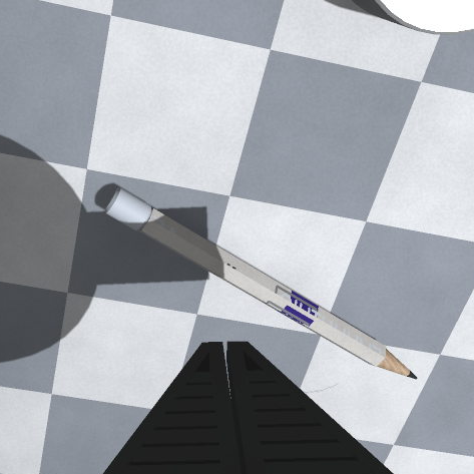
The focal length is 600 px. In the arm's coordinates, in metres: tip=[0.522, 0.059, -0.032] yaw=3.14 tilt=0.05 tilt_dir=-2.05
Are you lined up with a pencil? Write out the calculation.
Pencil: pixel (249, 280)
Spot straight below the gripper: (207, 253)
Offset right in the picture ≈ 0.013 m
Offset up in the picture ≈ -0.010 m
Picture right, in the arm's axes = (cos(yaw), sin(yaw)) = (cos(3.14), sin(3.14)) = (-1.000, 0.002)
Picture up, in the arm's axes = (-sin(yaw), cos(yaw)) = (-0.002, -1.000)
Move = offset right × picture right + offset up × picture up = 0.013 × (-1.000, 0.002) + (-0.010) × (-0.002, -1.000) = (-0.013, 0.010) m
New position = tip + move = (0.522, 0.059) + (-0.013, 0.010) = (0.509, 0.069) m
Length of the move = √((-0.013)² + 0.010²) = 0.016 m
Lined up (within 0.02 m)? 0.016 < 0.02, so yes
